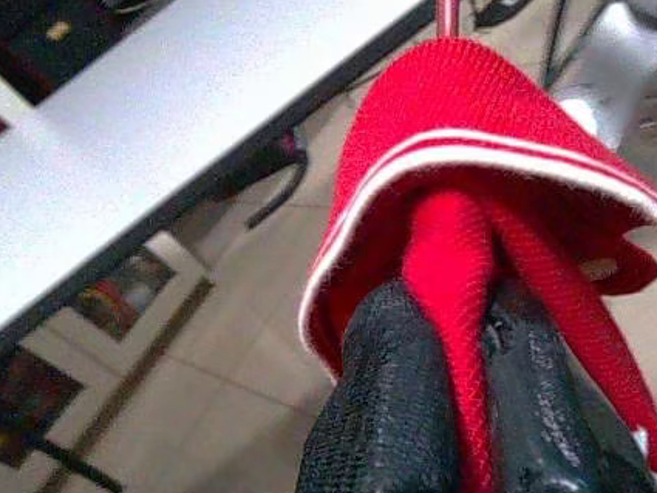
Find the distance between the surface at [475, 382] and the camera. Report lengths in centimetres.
I'd estimate 6 centimetres.

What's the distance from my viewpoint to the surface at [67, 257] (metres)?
I'd estimate 0.53 metres.

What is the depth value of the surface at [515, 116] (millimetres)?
About 83 millimetres from the camera.

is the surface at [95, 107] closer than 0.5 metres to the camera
nope

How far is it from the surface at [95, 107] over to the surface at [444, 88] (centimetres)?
Straight line: 84 centimetres.

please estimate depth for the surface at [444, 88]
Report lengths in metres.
Maybe 0.09 metres.

